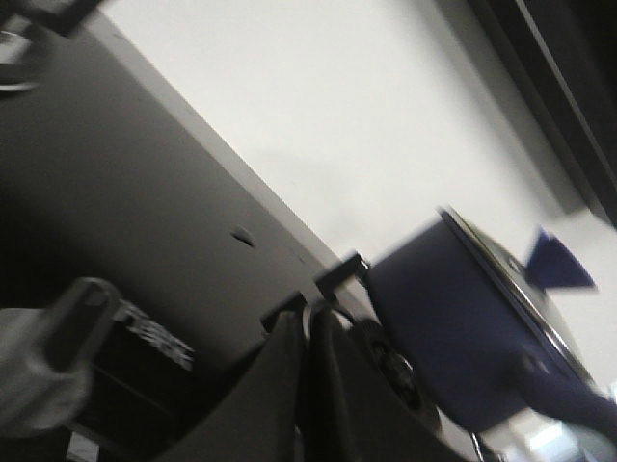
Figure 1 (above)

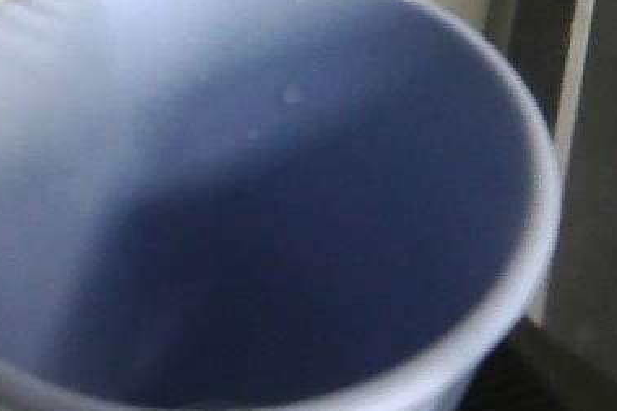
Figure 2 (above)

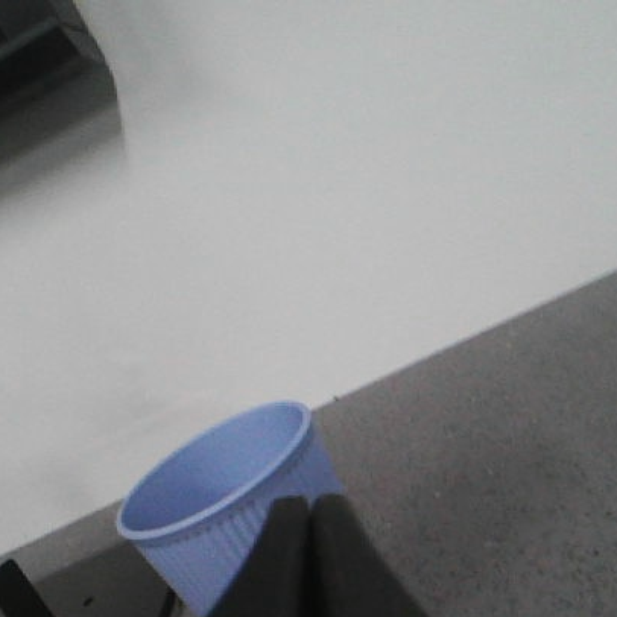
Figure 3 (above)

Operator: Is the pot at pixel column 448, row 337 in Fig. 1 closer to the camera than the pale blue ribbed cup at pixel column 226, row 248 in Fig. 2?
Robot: no
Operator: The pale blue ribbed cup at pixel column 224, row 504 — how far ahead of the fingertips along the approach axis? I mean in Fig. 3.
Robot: approx. 0.12 m
